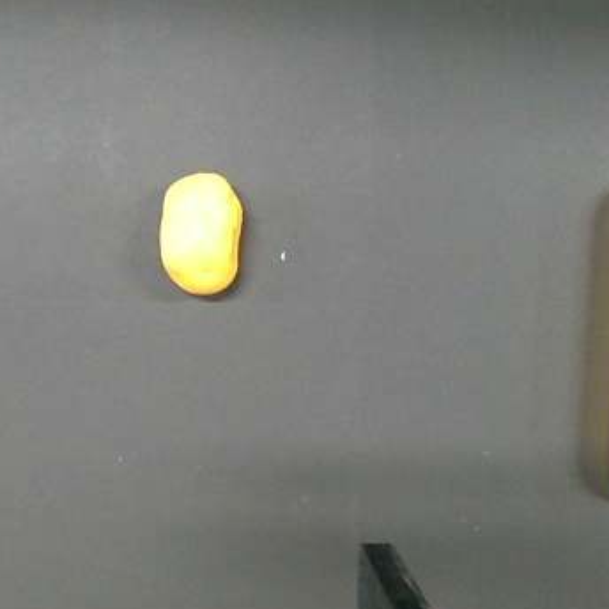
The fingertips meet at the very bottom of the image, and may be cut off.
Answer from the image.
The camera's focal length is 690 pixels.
**Question:** What's the left-right separation from the fingertips to the potato? (Unit: mm) A rough figure will do.
**Answer:** Right by 9 mm.

**Question:** How far in front of the end effector tip, along its axis, is the potato? (Unit: mm) A rough figure will do.
**Answer:** 357 mm.

